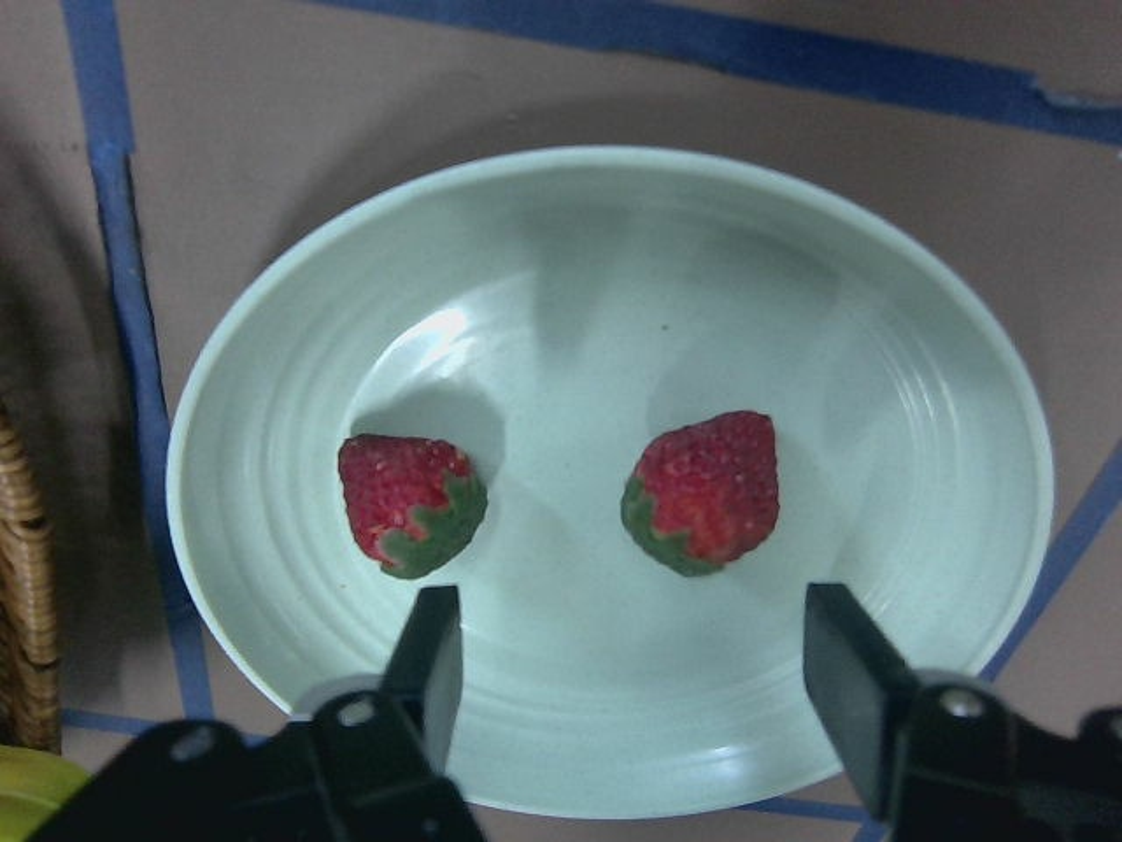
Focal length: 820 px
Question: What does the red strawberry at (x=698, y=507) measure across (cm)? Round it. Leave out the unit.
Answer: 4

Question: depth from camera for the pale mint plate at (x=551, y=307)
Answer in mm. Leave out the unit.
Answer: 169

